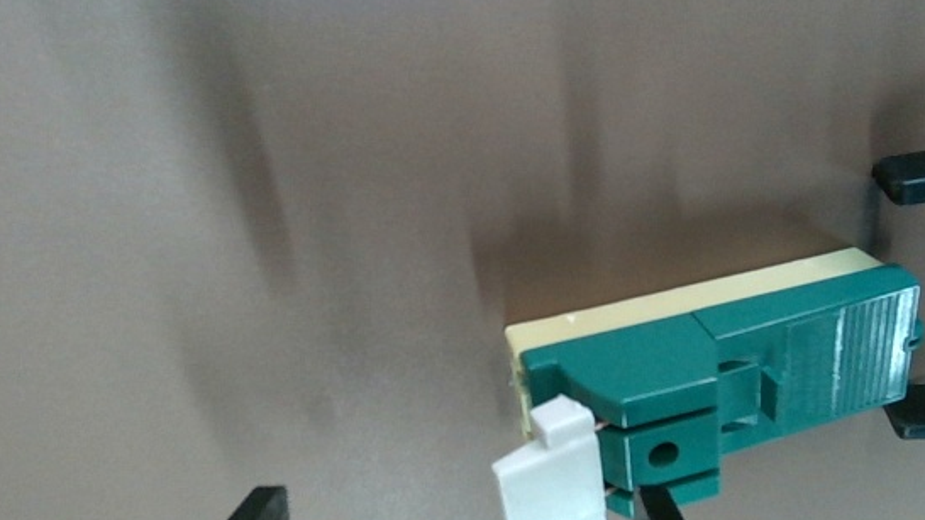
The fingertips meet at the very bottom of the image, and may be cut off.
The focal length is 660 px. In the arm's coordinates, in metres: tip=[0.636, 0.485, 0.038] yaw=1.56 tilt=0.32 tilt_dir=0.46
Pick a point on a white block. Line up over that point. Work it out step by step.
White block: at (551, 483)
Going straight down, the gripper lands at: (445, 406)
Gap right in the image ≈ 0.023 m
Gap up in the image ≈ 0.007 m (as if seen from straight overhead; perspective puts the point's pixel below the landing spot)
Image right, in the arm's axes = (cos(yaw), sin(yaw)) = (cos(1.56), sin(1.56)) = (0.011, 1.000)
Image up, in the arm's axes = (-sin(yaw), cos(yaw)) = (-1.000, 0.011)
Move = gap right × image right + gap up × image up = 0.023 × (0.011, 1.000) + 0.007 × (-1.000, 0.011) = (-0.007, 0.023) m
Goal = tip + move = (0.636, 0.485) + (-0.007, 0.023) = (0.629, 0.508) m
Distance to move = √((-0.007)² + 0.023²) = 0.024 m
Lined up to begin with (within 0.02 m)? 0.024 ≥ 0.02, so no
